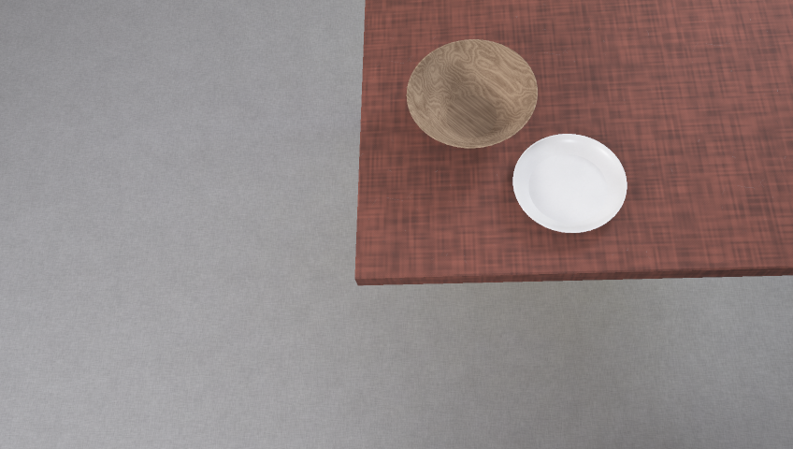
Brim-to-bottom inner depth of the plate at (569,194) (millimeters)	16 millimetres
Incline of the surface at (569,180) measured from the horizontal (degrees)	0°
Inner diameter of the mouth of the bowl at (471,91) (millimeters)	164 millimetres
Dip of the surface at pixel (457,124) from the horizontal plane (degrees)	0°
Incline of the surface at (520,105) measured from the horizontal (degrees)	50°
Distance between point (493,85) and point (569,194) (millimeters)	184 millimetres
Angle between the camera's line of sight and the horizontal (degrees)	65°
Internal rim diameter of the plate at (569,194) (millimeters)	138 millimetres
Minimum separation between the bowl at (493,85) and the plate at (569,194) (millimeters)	33 millimetres
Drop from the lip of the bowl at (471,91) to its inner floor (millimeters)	58 millimetres
